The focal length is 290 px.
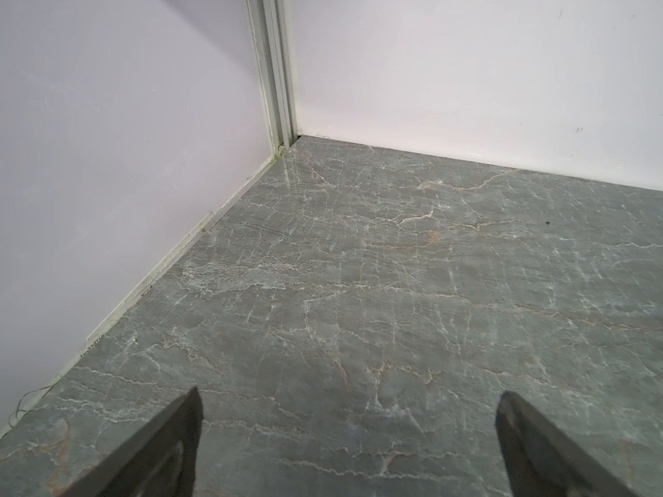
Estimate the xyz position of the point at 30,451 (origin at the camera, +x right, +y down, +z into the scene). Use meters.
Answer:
(-0.175, 0.111, 0.181)

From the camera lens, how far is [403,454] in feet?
0.549

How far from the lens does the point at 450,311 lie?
229 mm

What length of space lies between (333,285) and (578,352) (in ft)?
0.595

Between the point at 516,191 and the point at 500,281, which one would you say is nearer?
the point at 500,281

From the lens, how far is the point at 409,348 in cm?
21.1

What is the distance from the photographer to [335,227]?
305 mm

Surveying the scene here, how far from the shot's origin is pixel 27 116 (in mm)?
198

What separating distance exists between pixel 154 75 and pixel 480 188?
0.351 metres

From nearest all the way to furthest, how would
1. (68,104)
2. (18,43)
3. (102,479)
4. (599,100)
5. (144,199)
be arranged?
(102,479) < (18,43) < (68,104) < (144,199) < (599,100)

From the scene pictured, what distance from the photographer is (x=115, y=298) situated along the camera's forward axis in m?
0.263

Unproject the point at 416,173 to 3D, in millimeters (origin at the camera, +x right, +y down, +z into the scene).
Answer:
(108, -89, 369)

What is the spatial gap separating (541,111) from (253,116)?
357 millimetres

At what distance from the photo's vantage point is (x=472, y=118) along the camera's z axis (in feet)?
1.232

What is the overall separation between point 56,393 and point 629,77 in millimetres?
570

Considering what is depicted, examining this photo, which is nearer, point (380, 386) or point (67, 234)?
point (380, 386)

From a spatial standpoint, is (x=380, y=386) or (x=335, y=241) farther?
(x=335, y=241)

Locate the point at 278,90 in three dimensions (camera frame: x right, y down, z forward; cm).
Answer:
(-7.5, -21.2, 42.5)

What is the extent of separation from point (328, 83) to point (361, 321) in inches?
13.14

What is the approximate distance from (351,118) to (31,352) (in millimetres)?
408

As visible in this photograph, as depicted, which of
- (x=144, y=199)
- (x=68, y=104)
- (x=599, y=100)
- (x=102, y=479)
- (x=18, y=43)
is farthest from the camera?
(x=599, y=100)

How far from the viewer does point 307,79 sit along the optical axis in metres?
0.426

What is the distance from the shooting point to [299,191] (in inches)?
13.86
